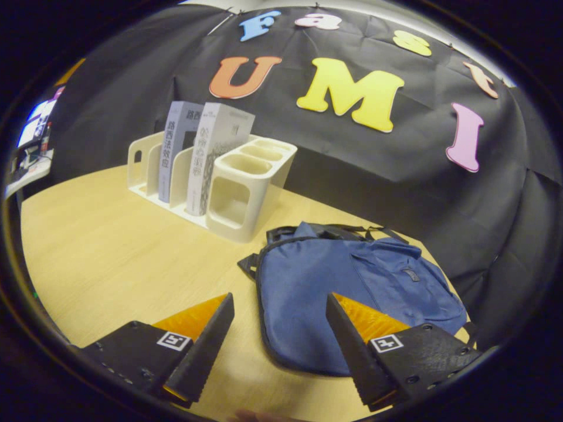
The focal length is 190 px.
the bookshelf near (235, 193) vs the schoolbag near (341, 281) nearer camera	schoolbag
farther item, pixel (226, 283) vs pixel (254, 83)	pixel (254, 83)
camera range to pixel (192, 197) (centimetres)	35.3
